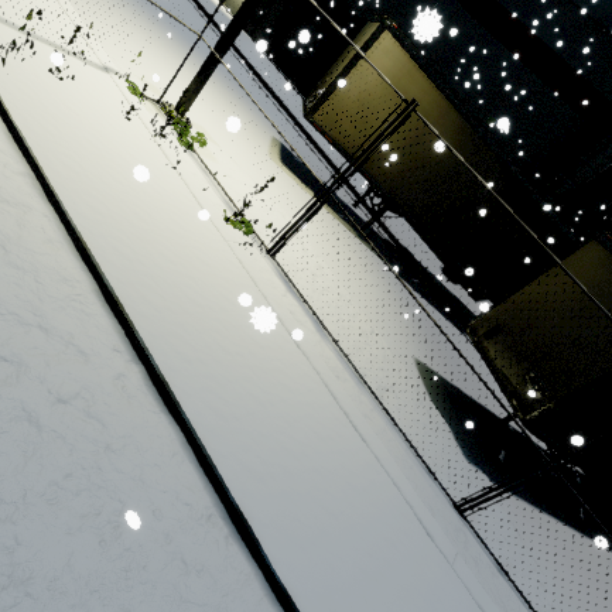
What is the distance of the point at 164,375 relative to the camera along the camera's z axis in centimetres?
381

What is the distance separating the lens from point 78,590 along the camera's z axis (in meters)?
2.36

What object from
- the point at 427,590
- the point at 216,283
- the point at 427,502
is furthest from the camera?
the point at 427,502

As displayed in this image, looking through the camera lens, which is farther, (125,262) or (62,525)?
(125,262)

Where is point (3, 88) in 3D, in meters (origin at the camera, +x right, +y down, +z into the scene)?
(-3.43, -2.46, 4.94)

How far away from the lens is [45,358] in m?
3.20

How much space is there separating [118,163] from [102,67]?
9.73ft

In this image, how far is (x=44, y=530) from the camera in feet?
7.97

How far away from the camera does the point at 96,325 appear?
3824 millimetres

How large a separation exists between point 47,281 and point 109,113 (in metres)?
3.87

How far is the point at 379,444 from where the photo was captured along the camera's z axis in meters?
5.80

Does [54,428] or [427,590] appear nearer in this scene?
[54,428]

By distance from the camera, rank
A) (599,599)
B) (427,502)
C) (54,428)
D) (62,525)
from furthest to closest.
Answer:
1. (599,599)
2. (427,502)
3. (54,428)
4. (62,525)

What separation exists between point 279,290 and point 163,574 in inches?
190

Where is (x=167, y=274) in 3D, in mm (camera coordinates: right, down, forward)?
(-1545, -338, 4887)

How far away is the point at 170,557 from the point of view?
2.90m

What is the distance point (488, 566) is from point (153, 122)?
8.32 meters

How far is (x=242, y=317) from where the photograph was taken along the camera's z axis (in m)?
5.49

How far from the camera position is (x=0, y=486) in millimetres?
2409

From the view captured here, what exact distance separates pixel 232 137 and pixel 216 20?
1316 centimetres

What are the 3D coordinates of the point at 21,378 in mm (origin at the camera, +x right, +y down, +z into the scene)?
(-2018, 509, 2968)

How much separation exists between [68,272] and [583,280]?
826cm

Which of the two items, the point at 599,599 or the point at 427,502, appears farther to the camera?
the point at 599,599
